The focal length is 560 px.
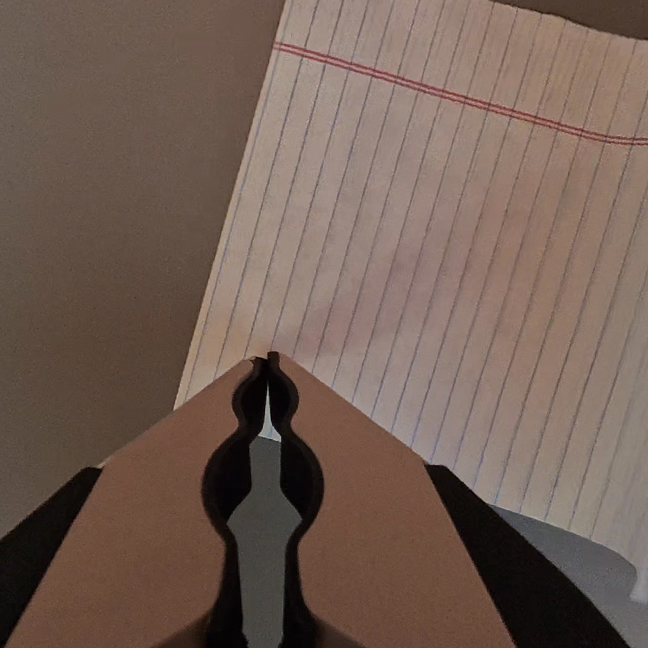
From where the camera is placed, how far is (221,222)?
159mm

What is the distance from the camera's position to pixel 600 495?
0.16m

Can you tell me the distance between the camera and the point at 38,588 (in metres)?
0.07

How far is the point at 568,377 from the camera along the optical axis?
0.16m

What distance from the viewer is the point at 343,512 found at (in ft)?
0.27

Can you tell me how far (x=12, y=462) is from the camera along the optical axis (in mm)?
147

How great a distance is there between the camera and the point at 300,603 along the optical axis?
0.07 m

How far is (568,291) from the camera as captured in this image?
163 mm
